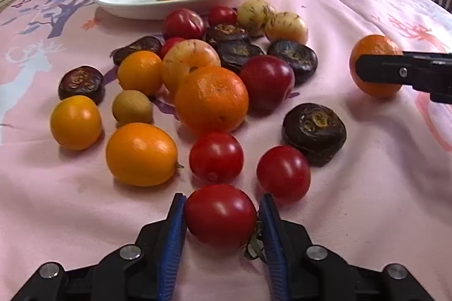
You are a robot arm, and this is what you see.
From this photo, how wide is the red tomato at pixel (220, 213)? 1.2 in
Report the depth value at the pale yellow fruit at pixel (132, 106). 6.8 in
